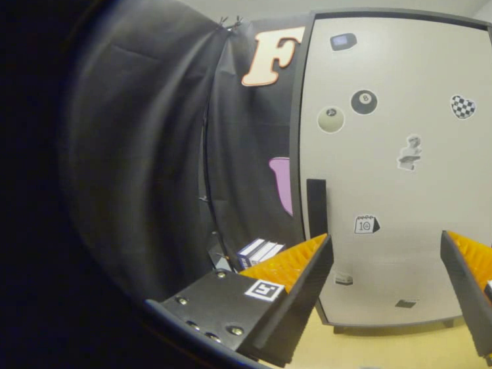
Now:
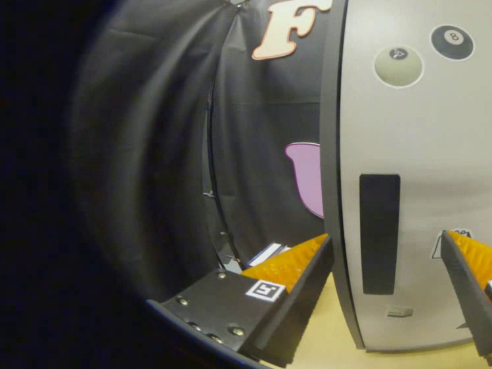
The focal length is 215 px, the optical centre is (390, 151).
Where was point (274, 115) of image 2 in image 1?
[259, 133]
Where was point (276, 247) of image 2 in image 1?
[260, 242]
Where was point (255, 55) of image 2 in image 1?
[244, 81]
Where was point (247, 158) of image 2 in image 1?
[237, 169]
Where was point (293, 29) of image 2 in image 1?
[276, 59]
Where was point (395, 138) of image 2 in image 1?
[328, 161]
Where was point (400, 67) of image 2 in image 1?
[331, 121]
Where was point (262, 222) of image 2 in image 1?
[248, 222]
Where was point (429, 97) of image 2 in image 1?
[347, 138]
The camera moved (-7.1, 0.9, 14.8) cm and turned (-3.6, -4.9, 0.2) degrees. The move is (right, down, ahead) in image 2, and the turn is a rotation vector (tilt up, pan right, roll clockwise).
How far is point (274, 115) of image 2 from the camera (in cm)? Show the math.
Same point in image 1: (259, 133)
Lens distortion: too large to triangulate
Estimated depth ≈ 61.7 cm
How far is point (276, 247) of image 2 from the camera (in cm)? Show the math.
Same point in image 1: (260, 242)
Lens distortion: too large to triangulate
Estimated depth ≈ 51.5 cm
